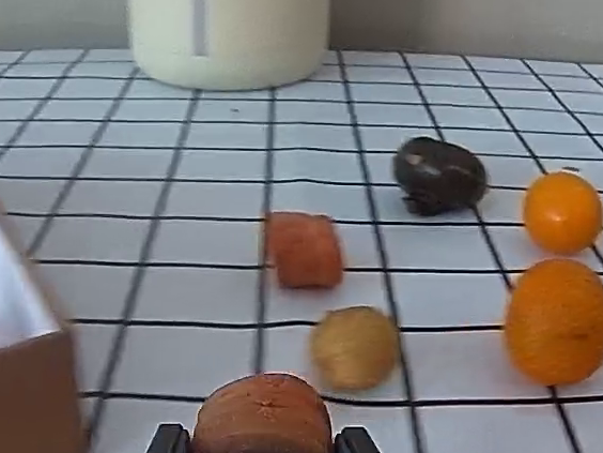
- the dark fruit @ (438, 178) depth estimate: 334 millimeters
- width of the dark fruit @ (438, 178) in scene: 38 millimeters
